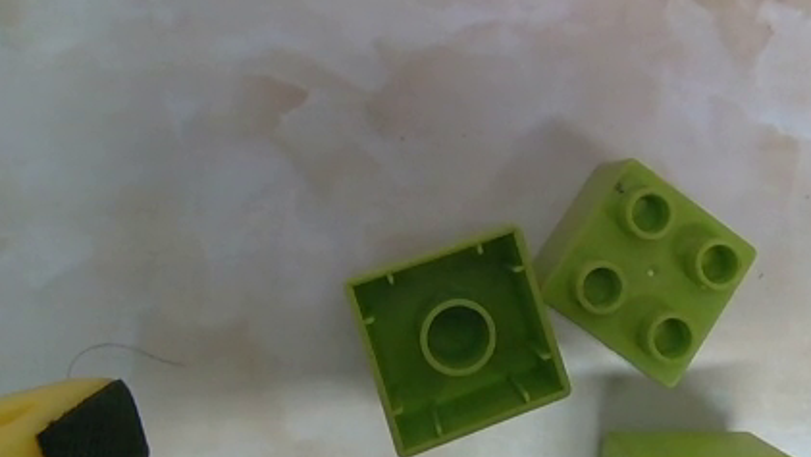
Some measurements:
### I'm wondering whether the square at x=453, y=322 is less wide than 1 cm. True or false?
false

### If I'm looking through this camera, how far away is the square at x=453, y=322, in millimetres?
Around 139 mm.

